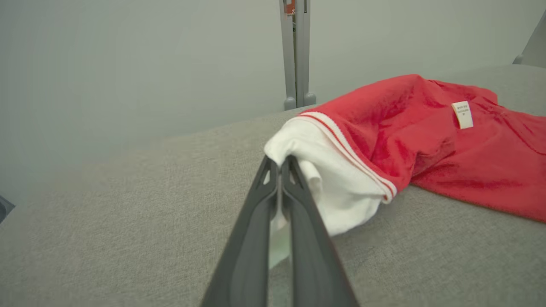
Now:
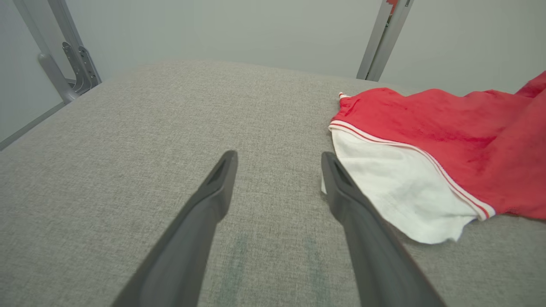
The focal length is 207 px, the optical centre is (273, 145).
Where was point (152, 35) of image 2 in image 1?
[45, 133]
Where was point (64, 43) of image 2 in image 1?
out of view
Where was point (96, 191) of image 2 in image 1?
out of view
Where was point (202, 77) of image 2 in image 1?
[101, 201]
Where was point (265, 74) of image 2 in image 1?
[179, 159]
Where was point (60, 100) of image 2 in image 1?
out of view
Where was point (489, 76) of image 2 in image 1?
[401, 50]
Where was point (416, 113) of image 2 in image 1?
hidden
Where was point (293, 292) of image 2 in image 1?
out of view
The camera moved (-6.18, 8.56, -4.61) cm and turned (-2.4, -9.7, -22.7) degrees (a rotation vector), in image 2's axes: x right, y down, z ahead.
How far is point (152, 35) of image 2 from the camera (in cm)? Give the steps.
Match in image 1: (45, 133)
Lens distortion: too large to triangulate
Estimated depth: about 66.6 cm
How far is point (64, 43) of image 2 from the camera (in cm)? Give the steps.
Match in image 1: out of view, so can't triangulate
Estimated depth: about 70.1 cm
